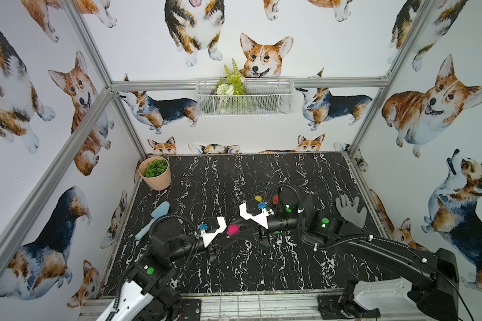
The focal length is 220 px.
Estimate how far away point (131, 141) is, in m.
1.147
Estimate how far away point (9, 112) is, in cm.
52.6
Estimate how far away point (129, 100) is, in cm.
101.6
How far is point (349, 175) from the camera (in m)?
1.140
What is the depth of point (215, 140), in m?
1.237
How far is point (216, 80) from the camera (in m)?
0.897
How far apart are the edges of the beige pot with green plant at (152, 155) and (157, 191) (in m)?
0.178
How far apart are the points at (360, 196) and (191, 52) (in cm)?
99.1
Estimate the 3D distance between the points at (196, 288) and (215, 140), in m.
0.745
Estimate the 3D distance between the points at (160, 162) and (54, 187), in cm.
46.4
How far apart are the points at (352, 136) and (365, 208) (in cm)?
41.6
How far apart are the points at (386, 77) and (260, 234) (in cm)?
89.0
